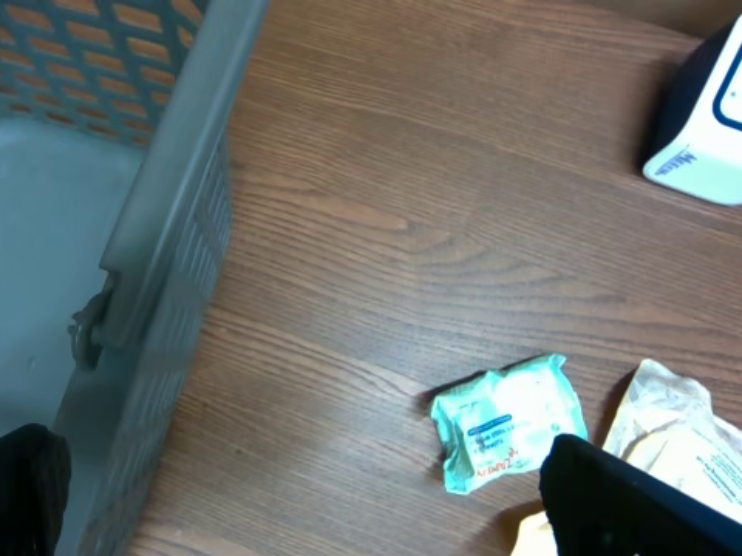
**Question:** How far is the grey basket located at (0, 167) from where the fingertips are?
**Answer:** ~40.7 centimeters

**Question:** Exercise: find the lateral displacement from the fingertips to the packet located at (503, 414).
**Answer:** 14.9 centimeters to the right

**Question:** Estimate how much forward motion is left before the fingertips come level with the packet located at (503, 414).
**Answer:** ~21.5 centimeters

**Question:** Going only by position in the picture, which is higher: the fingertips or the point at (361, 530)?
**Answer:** the fingertips

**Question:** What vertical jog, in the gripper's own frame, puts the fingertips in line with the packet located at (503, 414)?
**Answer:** 17.8 centimeters down

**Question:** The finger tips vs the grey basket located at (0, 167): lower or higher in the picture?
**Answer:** lower

